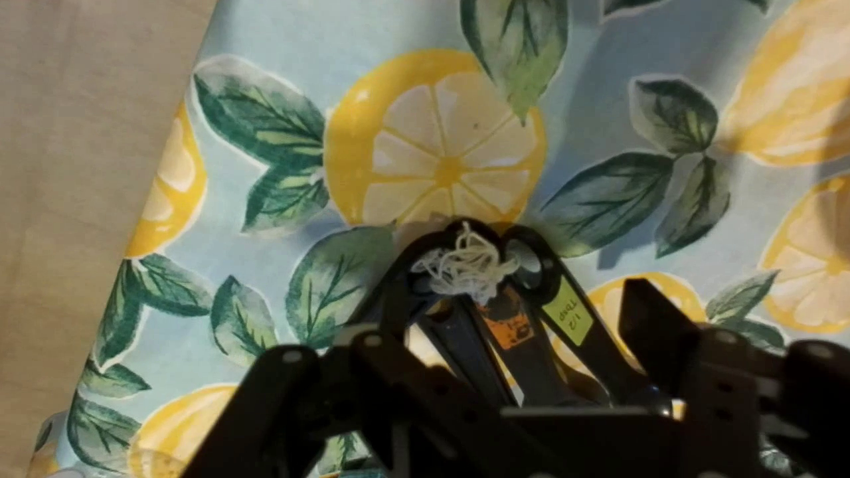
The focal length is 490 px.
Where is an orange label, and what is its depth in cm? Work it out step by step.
Pixel: (503, 313)
Endpoints: (489, 329), (524, 310)
Size in pixels = √((524 − 489)² + (329 − 310)²) = 40 px
True size ≈ 1.5 cm
Depth = focal length × true size / size in pixels = 490 × 1.5 / 40 = 18.4 cm
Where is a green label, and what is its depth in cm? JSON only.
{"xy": [565, 309], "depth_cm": 18.6}
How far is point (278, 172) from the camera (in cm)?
16.1
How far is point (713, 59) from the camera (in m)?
0.160
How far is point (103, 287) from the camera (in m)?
1.013
